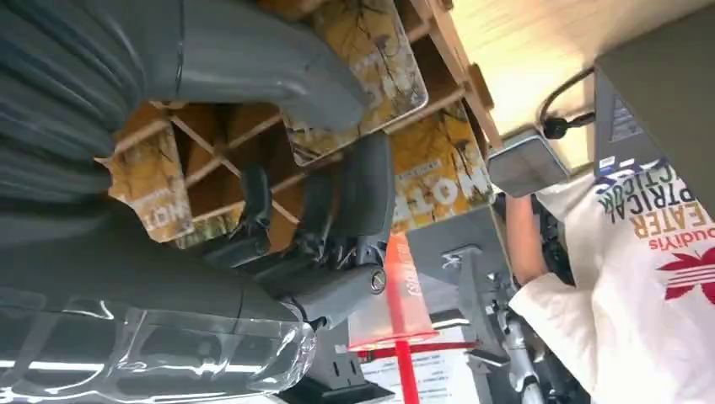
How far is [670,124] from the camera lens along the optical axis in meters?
0.224

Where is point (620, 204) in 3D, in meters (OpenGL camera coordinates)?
(0.532, 0.000, -0.734)

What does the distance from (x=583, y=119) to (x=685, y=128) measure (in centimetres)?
15.2

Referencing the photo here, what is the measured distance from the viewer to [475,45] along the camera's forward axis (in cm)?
27.0

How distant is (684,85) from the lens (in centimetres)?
23.6

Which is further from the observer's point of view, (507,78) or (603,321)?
(603,321)

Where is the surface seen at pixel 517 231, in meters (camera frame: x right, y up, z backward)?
(0.372, -0.061, -0.850)

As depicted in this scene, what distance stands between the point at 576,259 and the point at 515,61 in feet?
2.232

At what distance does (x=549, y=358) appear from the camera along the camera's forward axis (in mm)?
1598

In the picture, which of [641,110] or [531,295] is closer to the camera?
[641,110]

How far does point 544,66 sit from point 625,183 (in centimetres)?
58.6

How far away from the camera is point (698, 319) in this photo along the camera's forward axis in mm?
630

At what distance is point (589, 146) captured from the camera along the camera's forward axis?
44.2cm

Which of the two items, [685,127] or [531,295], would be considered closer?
[685,127]

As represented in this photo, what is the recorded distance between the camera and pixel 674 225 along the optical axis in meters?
0.678

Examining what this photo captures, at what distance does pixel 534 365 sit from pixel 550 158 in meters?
1.523

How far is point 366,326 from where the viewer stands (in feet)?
1.094
